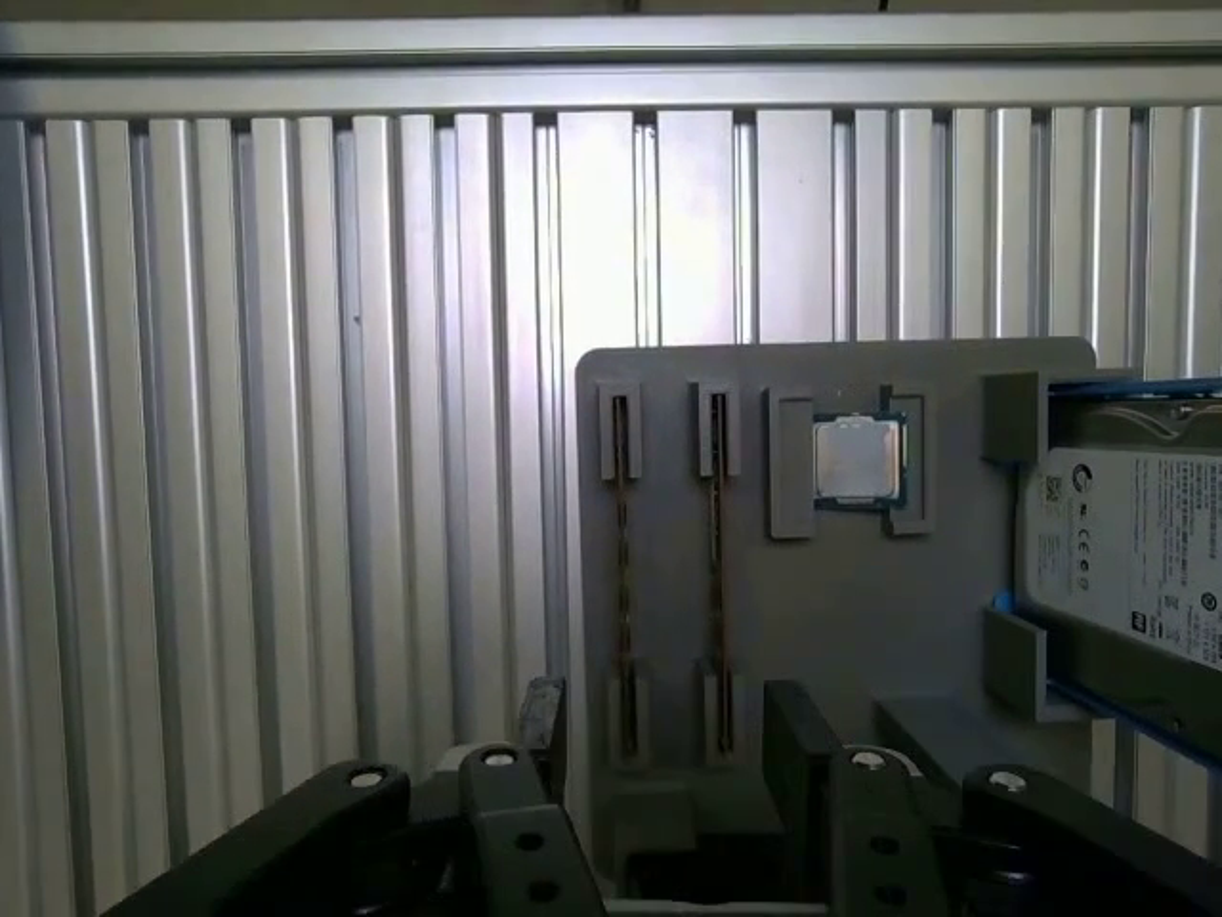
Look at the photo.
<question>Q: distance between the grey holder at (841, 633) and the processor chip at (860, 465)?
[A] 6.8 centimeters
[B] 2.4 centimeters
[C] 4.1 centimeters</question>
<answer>[A] 6.8 centimeters</answer>
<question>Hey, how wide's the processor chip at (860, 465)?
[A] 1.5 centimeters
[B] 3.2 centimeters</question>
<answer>[B] 3.2 centimeters</answer>
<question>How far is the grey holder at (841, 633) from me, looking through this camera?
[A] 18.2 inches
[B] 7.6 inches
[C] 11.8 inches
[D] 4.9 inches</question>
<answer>[C] 11.8 inches</answer>
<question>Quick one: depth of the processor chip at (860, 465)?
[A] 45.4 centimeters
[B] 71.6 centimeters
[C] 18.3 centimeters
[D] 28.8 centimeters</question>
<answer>[D] 28.8 centimeters</answer>
